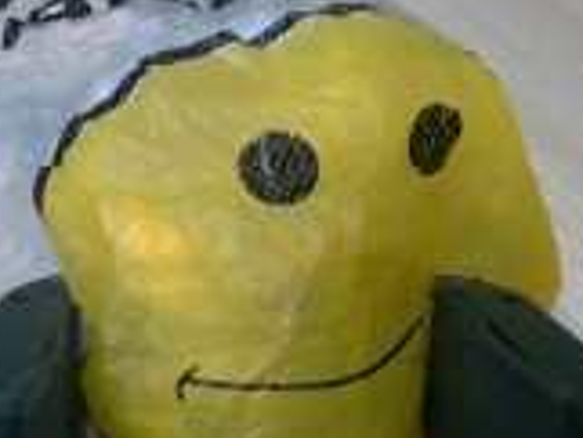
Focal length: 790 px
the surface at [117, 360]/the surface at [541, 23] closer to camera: the surface at [117, 360]
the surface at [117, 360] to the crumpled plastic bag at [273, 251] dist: 1.9 cm
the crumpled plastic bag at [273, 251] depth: 7.5 cm
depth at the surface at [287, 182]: 7.6 cm
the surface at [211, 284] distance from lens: 7.5 cm
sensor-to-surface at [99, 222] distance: 7.7 cm
